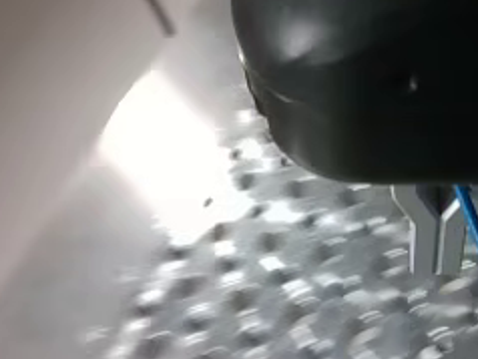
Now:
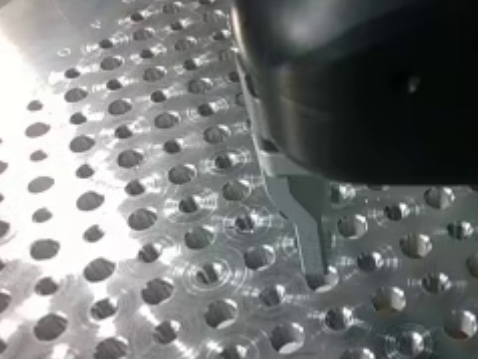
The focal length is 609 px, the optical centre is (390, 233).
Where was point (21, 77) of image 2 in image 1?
out of view
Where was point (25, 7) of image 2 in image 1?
out of view
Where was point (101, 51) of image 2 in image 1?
out of view
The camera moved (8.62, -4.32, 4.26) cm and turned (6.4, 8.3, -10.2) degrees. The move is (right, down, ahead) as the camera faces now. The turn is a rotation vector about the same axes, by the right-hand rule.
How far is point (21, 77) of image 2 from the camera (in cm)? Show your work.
Match in image 1: out of view, so can't triangulate
Depth ~ 23.3 cm
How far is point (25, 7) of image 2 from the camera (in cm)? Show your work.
Match in image 1: out of view, so can't triangulate
Depth ~ 26.4 cm
